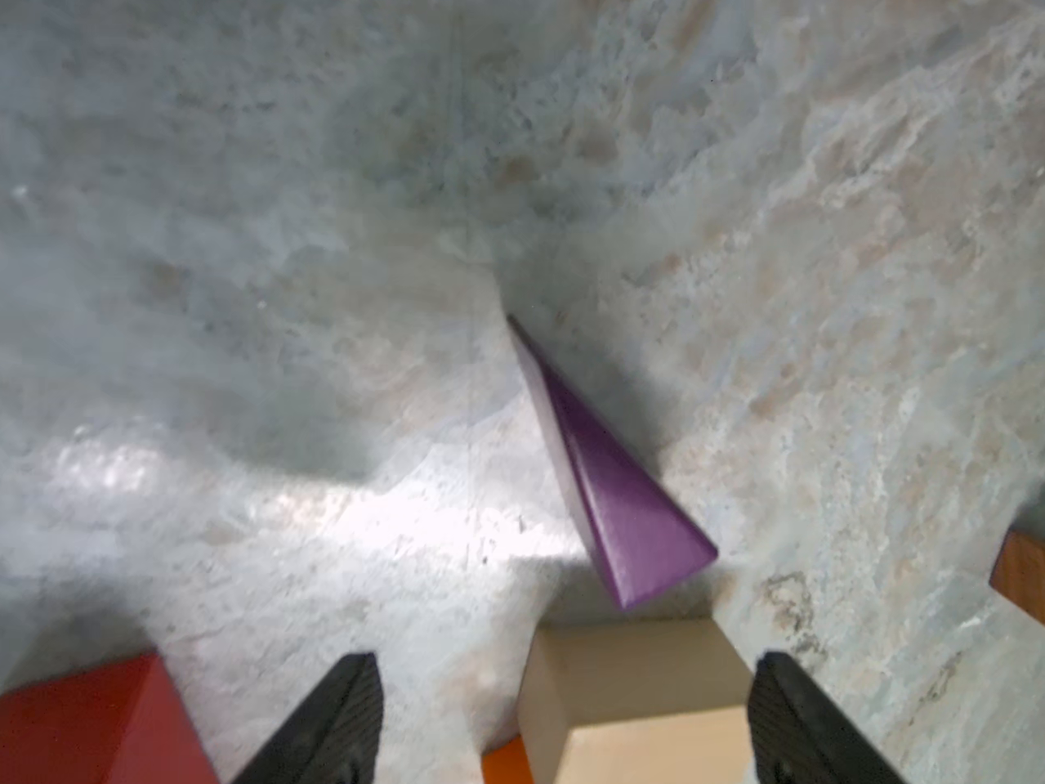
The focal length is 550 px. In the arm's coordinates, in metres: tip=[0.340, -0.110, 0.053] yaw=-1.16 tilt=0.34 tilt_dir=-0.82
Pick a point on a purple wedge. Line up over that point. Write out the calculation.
Purple wedge: pixel (622, 520)
Spot straight below the gripper: (504, 525)
Error right in the image ~ 0.017 m
Error up in the image ~ 0.017 m
Image right, in the arm's axes = (cos(yaw), sin(yaw)) = (cos(-1.16), sin(-1.16)) = (0.399, -0.917)
Image up, in the arm's axes = (-sin(yaw), cos(yaw)) = (0.917, 0.399)
Move = error right * image right + error up * image up = 0.017 * (0.399, -0.917) + 0.017 * (0.917, 0.399) = (0.022, -0.009) m
Target = tip + move = (0.340, -0.110) + (0.022, -0.009) = (0.362, -0.119) m
Distance to move = sqrt(0.022**2 + (-0.009)**2) = 0.024 m
Lined up before the move (within 0.02 m)? 0.024 >= 0.02, so no
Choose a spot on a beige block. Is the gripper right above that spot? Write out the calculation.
Beige block: pixel (636, 716)
Spot straight below the gripper: (504, 525)
Error right in the image ~ 0.024 m
Error up in the image ~ -0.038 m
Image right, in the arm's axes = (cos(yaw), sin(yaw)) = (cos(-1.16), sin(-1.16)) = (0.399, -0.917)
Image up, in the arm's axes = (-sin(yaw), cos(yaw)) = (0.917, 0.399)
Move = error right * image right + error up * image up = 0.024 * (0.399, -0.917) + (-0.038) * (0.917, 0.399) = (-0.025, -0.037) m
Target = tip + move = (0.340, -0.110) + (-0.025, -0.037) = (0.315, -0.147) m
Distance to move = sqrt((-0.025)**2 + (-0.037)**2) = 0.045 m
Lined up (within 0.02 m)? 0.045 >= 0.02, so no
